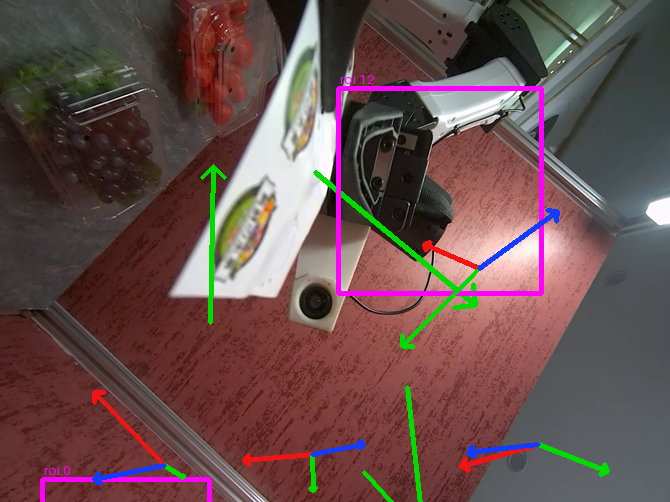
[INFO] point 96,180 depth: 37.0 cm
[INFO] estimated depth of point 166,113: 49.7 cm
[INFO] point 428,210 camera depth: 26.2 cm
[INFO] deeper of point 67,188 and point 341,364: Point 341,364
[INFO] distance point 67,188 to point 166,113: 21.4 cm
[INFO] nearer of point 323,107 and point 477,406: Point 323,107
